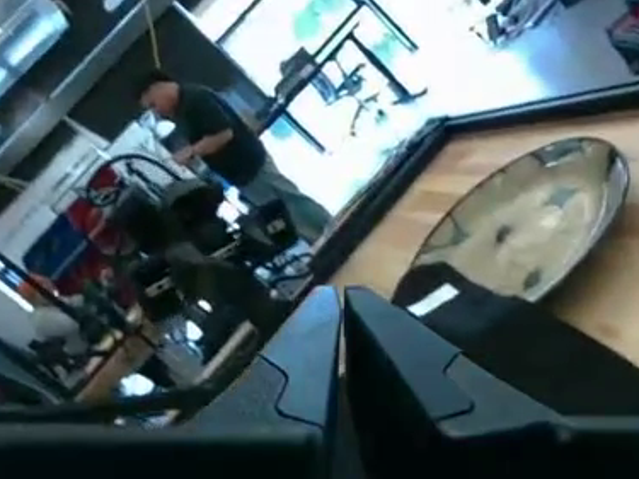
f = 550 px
How much distance separates the camera from the spot at pixel x=598, y=75? Use meters. Roughly is fine. Answer in a sentence.
Answer:
Its depth is about 2.7 m.
what is distance of the spot at pixel x=205, y=125 to the camera
Use meters. Roughly is fine. Tell me briefly.
Answer:
Close to 3.1 m.
Can you measure the spot at pixel x=293, y=45 to the spot at pixel x=215, y=145? Use meters. Roughly is fine. Tell me briefly.
Answer:
Roughly 2.1 m in a straight line.
what is distance between the spot at pixel x=205, y=125 and the spot at pixel x=33, y=28
Use meters. Roughly is fine. Tell me briefly.
Answer:
2.0 m or so.
